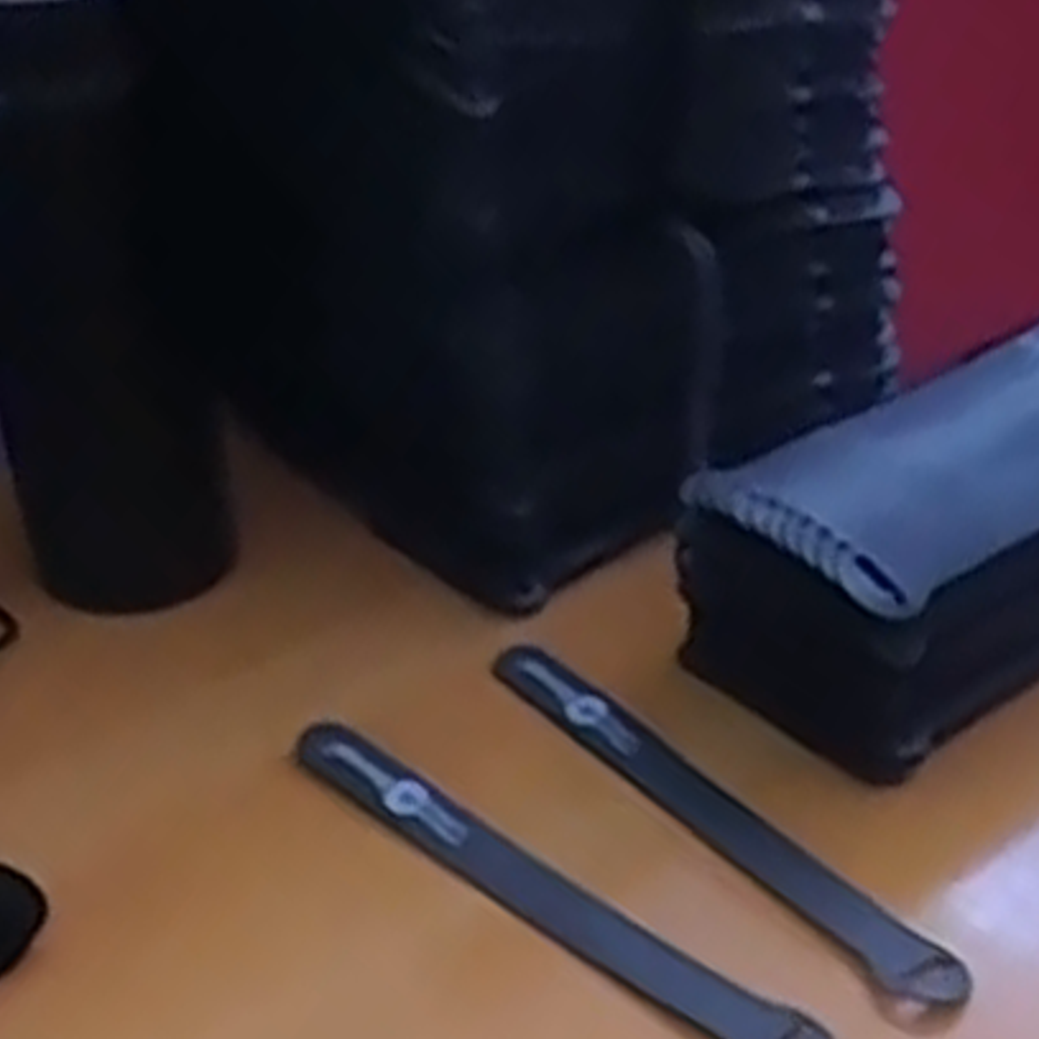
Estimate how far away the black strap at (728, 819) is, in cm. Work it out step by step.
Edge pixels: (496, 658), (962, 1006)
True span: about 17.5 cm
Span in pixels = sqrt((962 - 496)^2 + (1006 - 658)^2) = 582 px
Focal length: about 1880 px
Distance from the camera = focal length * true span / span in pixels = 1880 * 17.5 / 582 = 56.5 cm
